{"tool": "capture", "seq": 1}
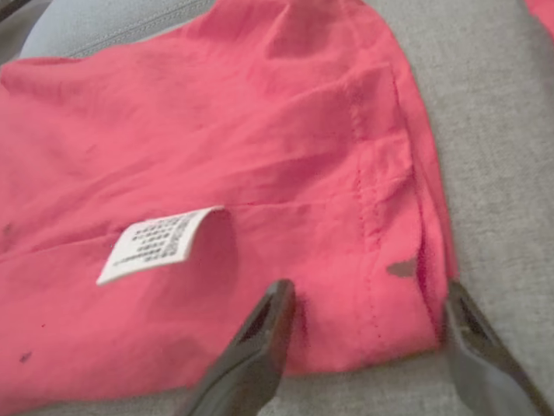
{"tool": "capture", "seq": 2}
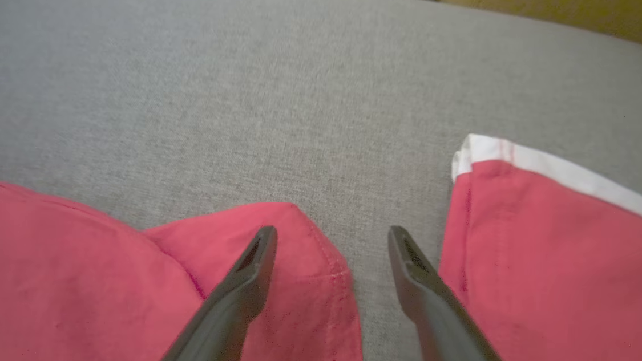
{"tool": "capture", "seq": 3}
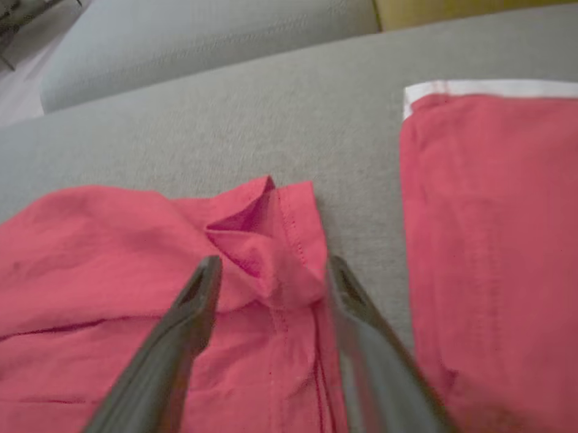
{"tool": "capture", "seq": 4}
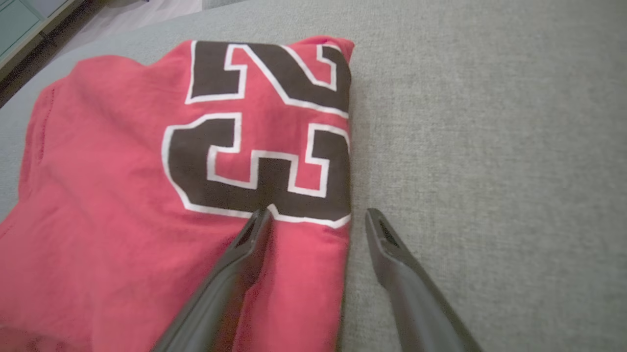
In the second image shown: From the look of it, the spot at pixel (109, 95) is 17.5 cm from the camera.
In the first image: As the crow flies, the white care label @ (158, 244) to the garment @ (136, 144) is 8.5 cm.
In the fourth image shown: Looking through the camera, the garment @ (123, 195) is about 11.5 cm away.
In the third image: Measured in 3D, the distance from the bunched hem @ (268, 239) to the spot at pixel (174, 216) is 4.7 cm.
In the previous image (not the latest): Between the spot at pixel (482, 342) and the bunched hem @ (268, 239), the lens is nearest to the spot at pixel (482, 342).
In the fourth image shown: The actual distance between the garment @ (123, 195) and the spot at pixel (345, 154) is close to 11.2 cm.
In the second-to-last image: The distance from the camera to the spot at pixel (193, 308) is 8.1 cm.
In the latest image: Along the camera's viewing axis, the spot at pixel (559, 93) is 14.1 cm out.
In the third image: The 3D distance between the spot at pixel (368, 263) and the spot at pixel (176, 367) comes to 9.9 cm.
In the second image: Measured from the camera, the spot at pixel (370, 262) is 13.5 cm away.
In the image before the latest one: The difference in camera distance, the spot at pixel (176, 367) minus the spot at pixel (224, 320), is -6.2 cm.
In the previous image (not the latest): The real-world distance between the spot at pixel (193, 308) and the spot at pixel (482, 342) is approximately 8.2 cm.
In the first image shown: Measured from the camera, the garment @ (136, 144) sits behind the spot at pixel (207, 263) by 6.3 cm.
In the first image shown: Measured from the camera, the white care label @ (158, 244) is 10.8 cm away.
